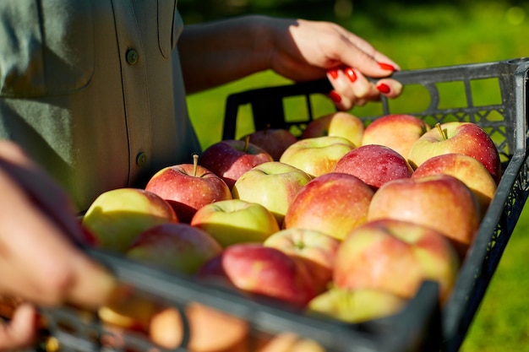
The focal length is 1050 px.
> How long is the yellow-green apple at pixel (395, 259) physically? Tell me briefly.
close to 80 millimetres
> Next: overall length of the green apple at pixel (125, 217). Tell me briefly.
Looks like 65 millimetres.
